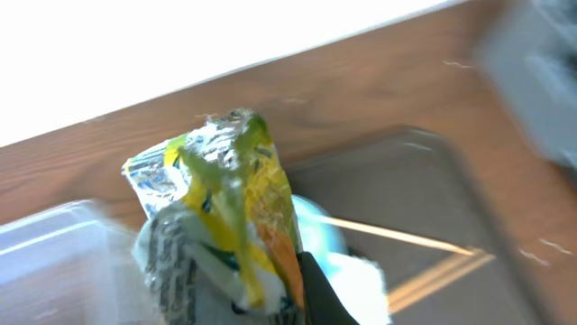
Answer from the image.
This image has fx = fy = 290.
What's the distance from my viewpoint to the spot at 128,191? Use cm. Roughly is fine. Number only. 34
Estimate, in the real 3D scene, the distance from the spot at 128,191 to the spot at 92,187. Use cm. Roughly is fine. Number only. 5
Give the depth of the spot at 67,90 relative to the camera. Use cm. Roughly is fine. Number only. 34
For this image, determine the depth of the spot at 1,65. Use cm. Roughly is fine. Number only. 29
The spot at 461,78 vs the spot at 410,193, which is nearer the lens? spot at 410,193
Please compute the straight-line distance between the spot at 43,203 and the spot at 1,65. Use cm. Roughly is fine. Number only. 15
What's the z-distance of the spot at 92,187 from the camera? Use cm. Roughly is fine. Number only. 35
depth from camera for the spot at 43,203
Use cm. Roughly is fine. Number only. 34
